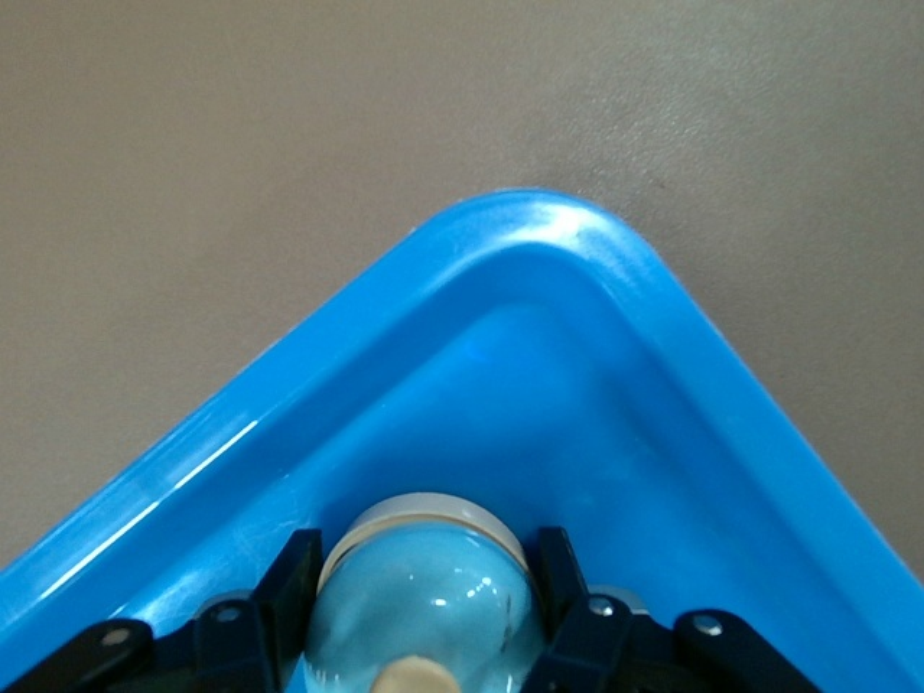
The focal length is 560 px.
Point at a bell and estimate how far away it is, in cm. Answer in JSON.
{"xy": [426, 599], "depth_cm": 12.0}
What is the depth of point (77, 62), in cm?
16.5
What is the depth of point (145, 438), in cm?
16.7
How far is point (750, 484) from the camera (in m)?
0.127
